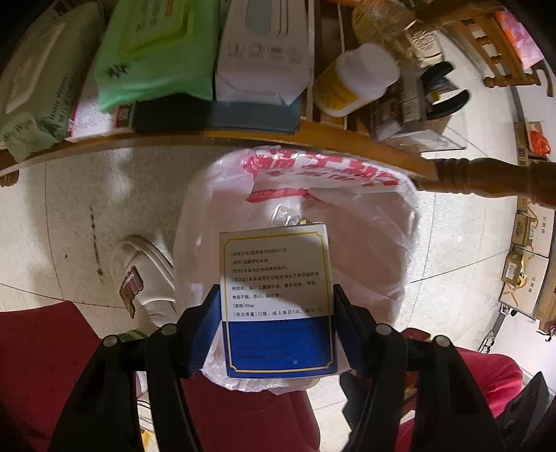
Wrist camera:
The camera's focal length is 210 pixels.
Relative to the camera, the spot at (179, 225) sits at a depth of 132 mm.
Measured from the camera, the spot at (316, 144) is 190 mm away.
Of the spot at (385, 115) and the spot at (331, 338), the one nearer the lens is the spot at (331, 338).
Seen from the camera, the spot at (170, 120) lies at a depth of 142 mm.
